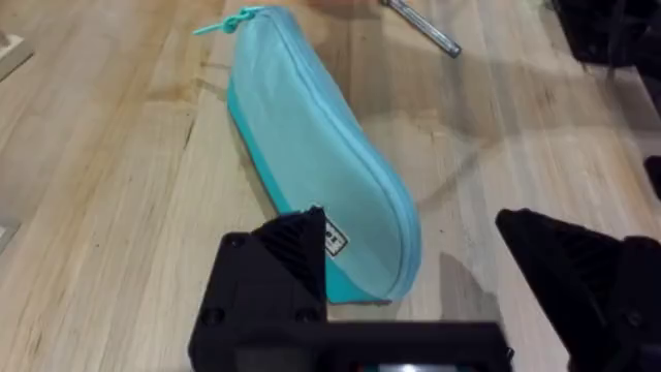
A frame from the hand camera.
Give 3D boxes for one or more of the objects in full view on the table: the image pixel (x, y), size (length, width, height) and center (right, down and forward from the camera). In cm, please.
teal pencil case: [307, 147], [24.4, 5.7, 9.6], [-2.4, -3.2, 26.5] cm

